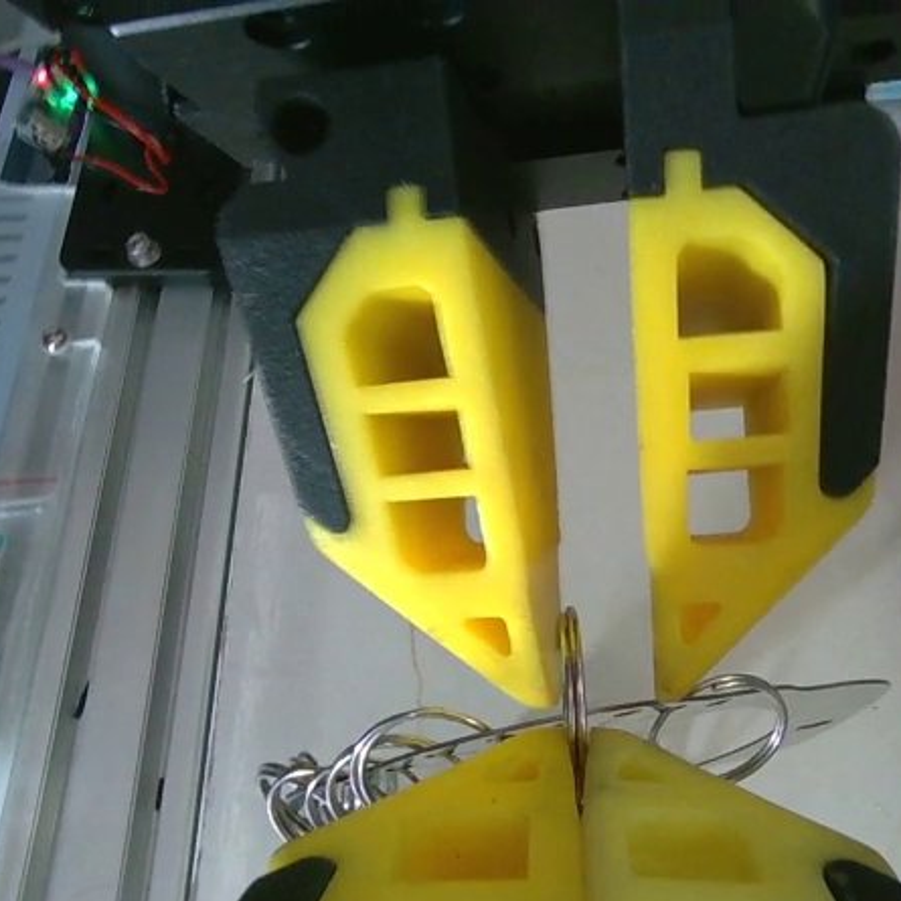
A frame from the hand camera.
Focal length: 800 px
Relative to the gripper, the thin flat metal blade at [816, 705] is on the right.
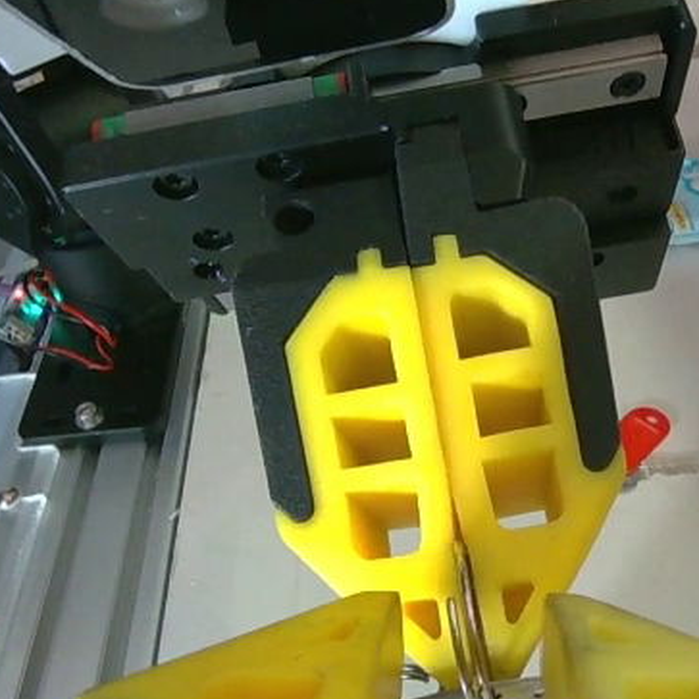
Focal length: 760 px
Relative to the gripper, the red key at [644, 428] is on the right.
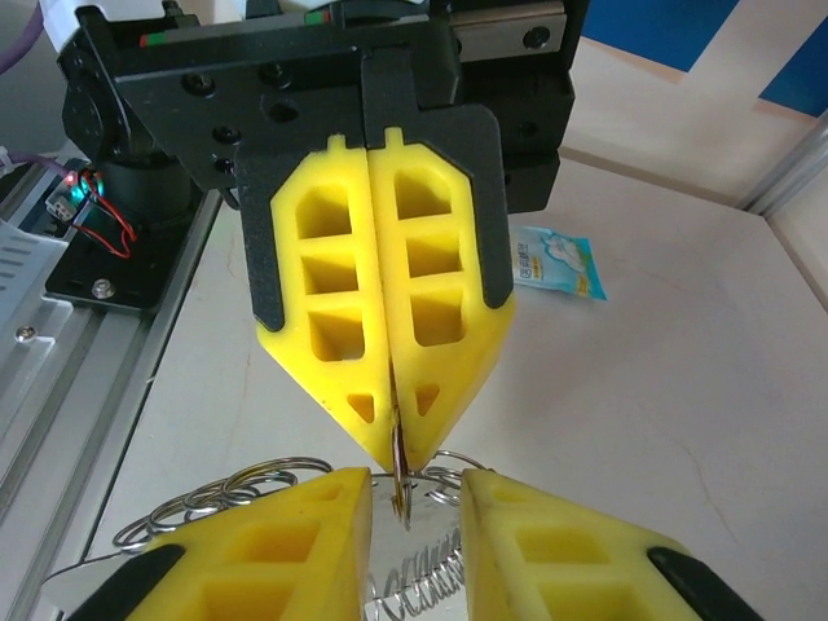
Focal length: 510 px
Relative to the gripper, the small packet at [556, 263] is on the right.
